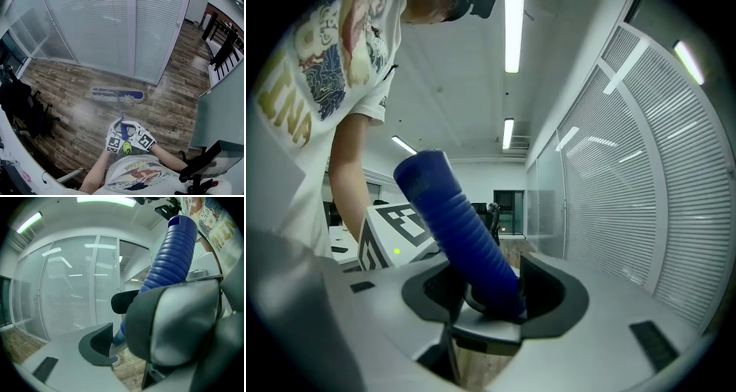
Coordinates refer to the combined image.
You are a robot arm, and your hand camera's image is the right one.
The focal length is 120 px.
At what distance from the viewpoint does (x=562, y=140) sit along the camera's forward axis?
1.553 m

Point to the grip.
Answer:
[461, 231]

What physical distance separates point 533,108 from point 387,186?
5.555 metres

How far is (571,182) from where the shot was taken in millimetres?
1386

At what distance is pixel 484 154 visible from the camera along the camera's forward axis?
414.5 centimetres

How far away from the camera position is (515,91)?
2.132m

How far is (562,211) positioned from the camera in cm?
159.6

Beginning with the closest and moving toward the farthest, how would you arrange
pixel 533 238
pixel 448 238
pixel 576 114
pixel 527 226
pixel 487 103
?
pixel 448 238 → pixel 576 114 → pixel 487 103 → pixel 533 238 → pixel 527 226

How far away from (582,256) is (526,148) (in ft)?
11.448

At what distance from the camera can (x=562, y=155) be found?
1576 millimetres

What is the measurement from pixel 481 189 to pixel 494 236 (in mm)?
2424

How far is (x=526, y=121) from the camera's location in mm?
3106

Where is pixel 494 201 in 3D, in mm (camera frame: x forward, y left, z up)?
(4278, -13, -171)

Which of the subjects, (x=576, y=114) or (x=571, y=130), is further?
(x=571, y=130)

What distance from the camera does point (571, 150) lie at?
1339 millimetres

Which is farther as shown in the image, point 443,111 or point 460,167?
point 460,167

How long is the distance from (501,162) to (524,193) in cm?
147.1

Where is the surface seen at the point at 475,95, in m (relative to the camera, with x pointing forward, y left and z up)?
(2.164, 0.417, 2.323)
